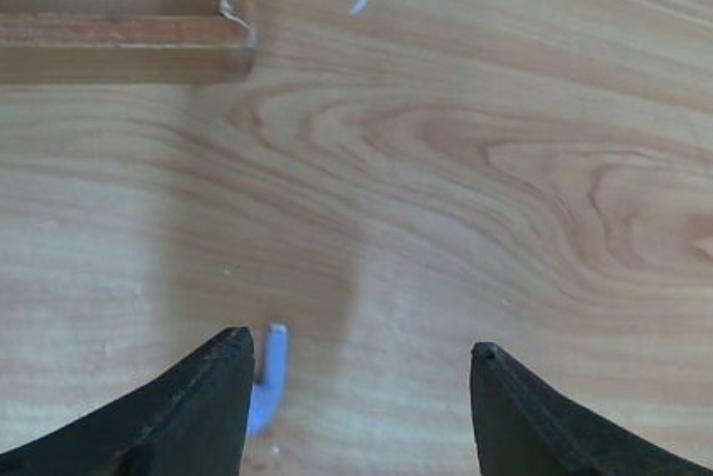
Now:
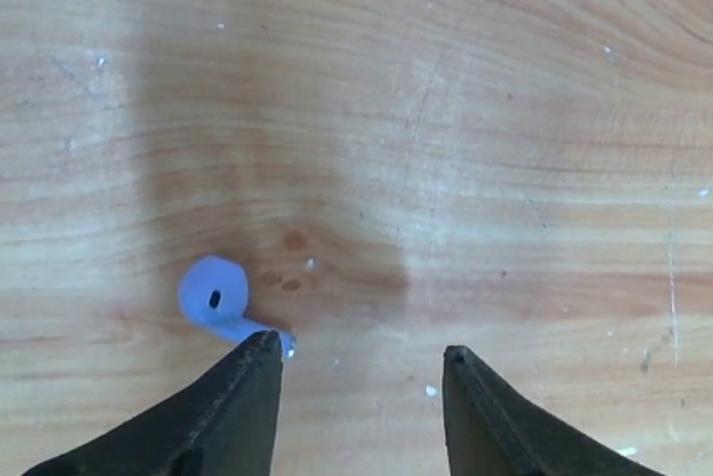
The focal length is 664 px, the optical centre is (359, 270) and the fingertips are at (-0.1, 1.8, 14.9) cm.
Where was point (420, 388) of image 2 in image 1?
out of view
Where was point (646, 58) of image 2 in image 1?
[532, 308]
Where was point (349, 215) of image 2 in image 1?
[308, 413]
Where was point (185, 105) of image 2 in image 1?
[195, 325]
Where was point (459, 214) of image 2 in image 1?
[394, 417]
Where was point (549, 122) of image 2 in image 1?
[462, 351]
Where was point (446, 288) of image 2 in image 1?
out of view
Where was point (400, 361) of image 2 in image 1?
out of view
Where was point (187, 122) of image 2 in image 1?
[194, 337]
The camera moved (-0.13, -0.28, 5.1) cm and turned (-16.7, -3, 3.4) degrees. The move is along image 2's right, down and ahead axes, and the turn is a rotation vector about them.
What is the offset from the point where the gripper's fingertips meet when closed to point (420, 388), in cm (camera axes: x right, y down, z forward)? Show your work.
Same point in image 1: out of view, so can't triangulate
Depth ~ 18.0 cm
Right of the camera = (x - centre x) * depth / focal length = (420 - 359) * 18.0 / 664 = 1.7 cm
Down from the camera = (y - centre y) * depth / focal length = (388 - 270) * 18.0 / 664 = 3.2 cm
From the fingertips = (right, down, depth) - fingertips = (1.7, 3.2, 18.0) - (-0.1, 1.8, 14.9) = (1.8, 1.4, 3.1) cm
Would closing now pinch that exact spot? no
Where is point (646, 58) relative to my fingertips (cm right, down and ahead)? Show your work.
Same point in image 1: (532, 308)
Lens distortion: small
Corrected for the turn = (532, 308) rotated by (16.7, 3, -3.4) degrees = (572, 99)
Shift in x = 572 - 646 = -74 px
Pixels from centre = 572 - 359 = 213 px
Depth = (focal length * move right - pixels from centre * move ahead) / shift = (664 * (-0.13) - 213 * 5.1) / (-74) = (-86.32 - 1086.3) / (-74) = -1172.62 / (-74) = 15.8 cm
Right of the camera = (x - centre x) * depth / focal length = (646 - 359) * 15.8 / 664 = 6.8 cm
Down from the camera = (y - centre y) * depth / focal length = (58 - 270) * 15.8 / 664 = -5.0 cm
From the fingertips = (right, down, depth) - fingertips = (6.8, -5.0, 15.8) - (-0.1, 1.8, 14.9) = (6.9, -6.8, 0.9) cm
Would closing now pinch that exact spot? no
